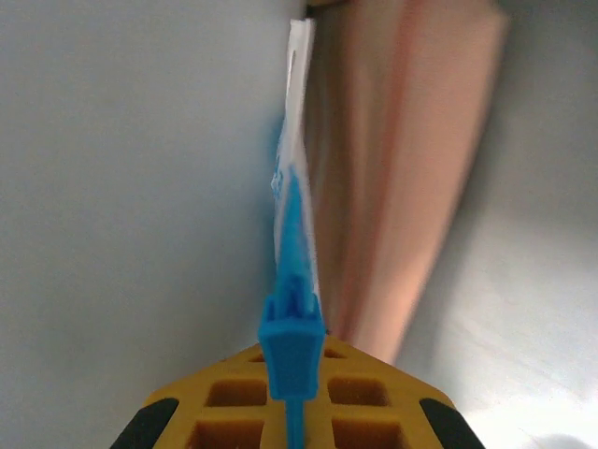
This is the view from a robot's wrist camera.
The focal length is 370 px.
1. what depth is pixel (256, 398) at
7.3 cm
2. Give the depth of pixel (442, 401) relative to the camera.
6.3 cm
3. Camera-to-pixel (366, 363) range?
7.6 cm
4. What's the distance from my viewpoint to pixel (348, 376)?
7.2 cm
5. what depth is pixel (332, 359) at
7.8 cm
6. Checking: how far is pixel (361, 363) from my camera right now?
7.6 cm
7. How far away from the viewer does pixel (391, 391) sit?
6.6 cm
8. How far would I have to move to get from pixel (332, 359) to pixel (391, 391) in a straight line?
1.6 cm
